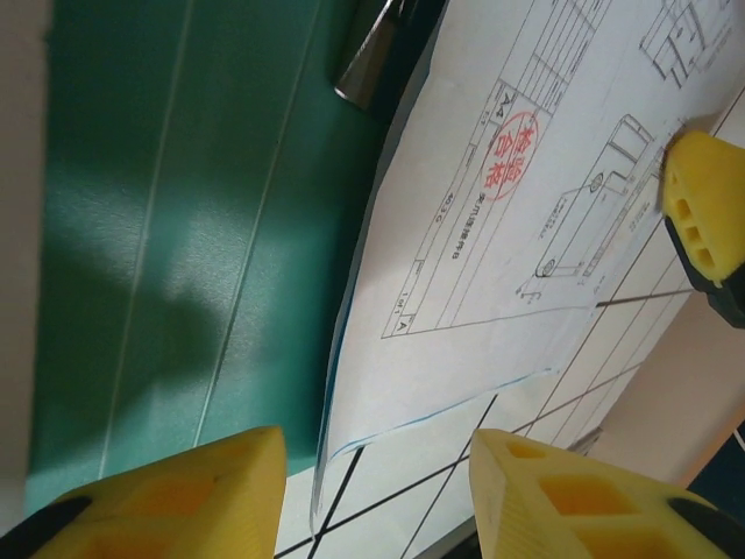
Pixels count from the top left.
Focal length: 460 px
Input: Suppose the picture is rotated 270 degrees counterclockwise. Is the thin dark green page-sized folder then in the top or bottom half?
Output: top
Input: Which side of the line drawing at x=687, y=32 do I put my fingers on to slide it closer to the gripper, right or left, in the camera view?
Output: right
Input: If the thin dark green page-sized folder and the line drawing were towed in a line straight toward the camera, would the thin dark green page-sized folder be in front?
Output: yes
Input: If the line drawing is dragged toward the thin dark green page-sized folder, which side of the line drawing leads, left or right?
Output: left
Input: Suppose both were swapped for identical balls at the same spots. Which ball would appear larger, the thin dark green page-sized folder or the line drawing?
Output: the thin dark green page-sized folder
